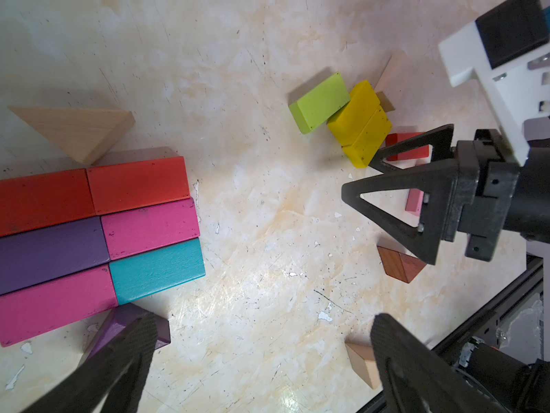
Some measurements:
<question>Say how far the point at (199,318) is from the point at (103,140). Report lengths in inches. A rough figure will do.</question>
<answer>6 in</answer>
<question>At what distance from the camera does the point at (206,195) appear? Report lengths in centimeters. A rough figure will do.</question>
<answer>19 cm</answer>
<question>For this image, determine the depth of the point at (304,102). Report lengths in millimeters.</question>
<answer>207 mm</answer>
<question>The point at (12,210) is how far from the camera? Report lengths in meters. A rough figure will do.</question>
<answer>0.12 m</answer>
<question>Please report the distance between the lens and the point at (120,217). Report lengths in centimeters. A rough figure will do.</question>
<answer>15 cm</answer>
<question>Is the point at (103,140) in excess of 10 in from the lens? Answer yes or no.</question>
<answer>No</answer>
